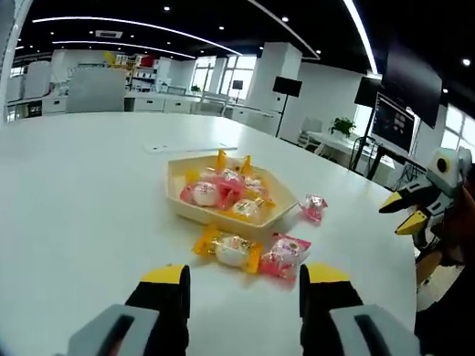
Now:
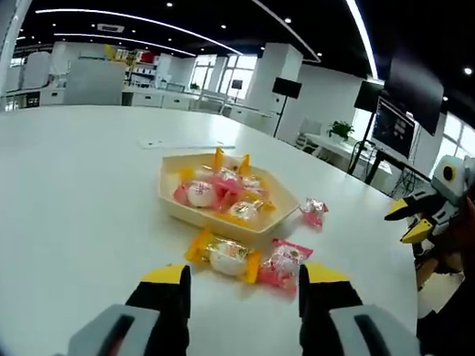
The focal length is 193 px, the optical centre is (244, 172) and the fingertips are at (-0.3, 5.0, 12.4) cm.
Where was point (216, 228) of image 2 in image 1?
[220, 224]
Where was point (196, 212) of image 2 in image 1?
[202, 210]
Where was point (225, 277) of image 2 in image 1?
[229, 268]
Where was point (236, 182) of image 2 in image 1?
[238, 181]
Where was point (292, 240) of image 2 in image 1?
[292, 234]
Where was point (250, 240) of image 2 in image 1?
[252, 234]
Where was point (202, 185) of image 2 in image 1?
[206, 186]
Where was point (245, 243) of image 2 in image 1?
[247, 236]
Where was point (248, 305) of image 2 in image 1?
[250, 293]
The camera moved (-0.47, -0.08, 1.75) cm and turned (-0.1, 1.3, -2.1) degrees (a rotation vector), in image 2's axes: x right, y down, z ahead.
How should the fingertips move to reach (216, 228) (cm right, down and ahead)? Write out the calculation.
Same point in image 1: (220, 224)
Lens distortion: small
Corrected for the turn = (220, 224) rotated by (0.1, -1.3, 2.1) degrees = (214, 223)
Disparity in y = 223 - 228 = -5 px, too small to triangulate
Depth by eye ≈ 19.3 cm
Right of the camera ≈ -2.9 cm
Down from the camera ≈ 5.8 cm
Offset = (right, down, depth) - fingertips = (-2.9, 5.8, 19.3) - (-0.3, 5.0, 12.4) = (-2.6, 0.8, 6.9) cm
Between the fingers? no
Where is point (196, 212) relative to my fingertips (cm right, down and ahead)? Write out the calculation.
Same point in image 1: (202, 210)
Lens distortion: small
Corrected for the turn = (202, 210) rotated by (0.1, -1.3, 2.1) degrees = (196, 208)
Disparity in y = 208 - 212 = -4 px, too small to triangulate
Depth by eye ≈ 18.8 cm
Right of the camera ≈ -4.8 cm
Down from the camera ≈ 4.0 cm
Offset = (right, down, depth) - fingertips = (-4.8, 4.0, 18.8) - (-0.3, 5.0, 12.4) = (-4.5, -1.0, 6.4) cm
Between the fingers? no
